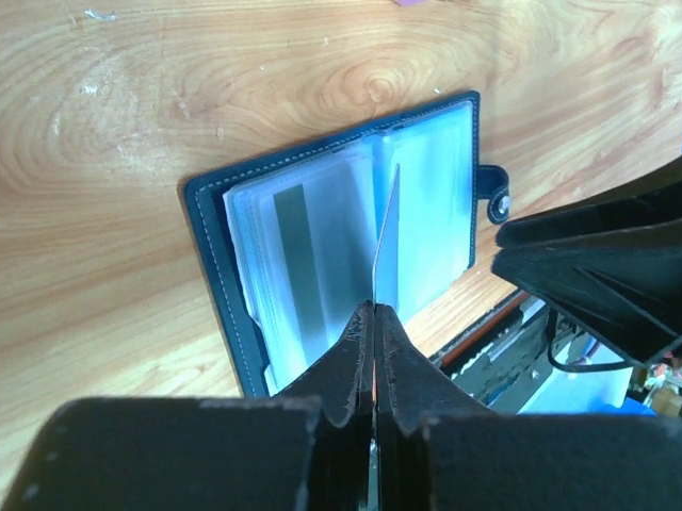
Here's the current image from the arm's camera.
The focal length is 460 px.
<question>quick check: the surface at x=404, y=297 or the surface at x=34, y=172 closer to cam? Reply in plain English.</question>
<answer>When the surface at x=404, y=297 and the surface at x=34, y=172 are compared by distance to the camera, the closer is the surface at x=34, y=172.</answer>
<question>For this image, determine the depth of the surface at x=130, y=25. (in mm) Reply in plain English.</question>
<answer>Seen from the camera, the surface at x=130, y=25 lies at a depth of 128 millimetres.</answer>
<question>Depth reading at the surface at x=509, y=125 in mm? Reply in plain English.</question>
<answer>The z-distance from the camera to the surface at x=509, y=125 is 269 millimetres.</answer>
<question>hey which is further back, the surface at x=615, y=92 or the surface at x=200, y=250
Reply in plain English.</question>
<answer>When the surface at x=615, y=92 and the surface at x=200, y=250 are compared by camera distance, the farther is the surface at x=615, y=92.</answer>
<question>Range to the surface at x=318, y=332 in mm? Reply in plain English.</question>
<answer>The surface at x=318, y=332 sits 197 millimetres from the camera.</answer>
